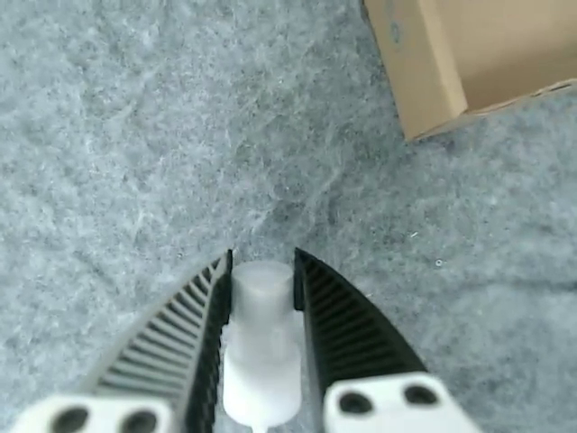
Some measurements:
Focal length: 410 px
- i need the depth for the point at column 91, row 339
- ~0.182 m
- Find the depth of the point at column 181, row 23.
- ~0.179 m
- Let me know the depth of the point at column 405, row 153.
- ~0.177 m
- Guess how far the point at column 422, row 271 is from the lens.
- ~0.177 m
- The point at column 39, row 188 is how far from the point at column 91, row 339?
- ~0.071 m
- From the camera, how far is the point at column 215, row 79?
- ~0.179 m
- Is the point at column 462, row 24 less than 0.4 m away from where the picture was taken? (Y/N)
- Y
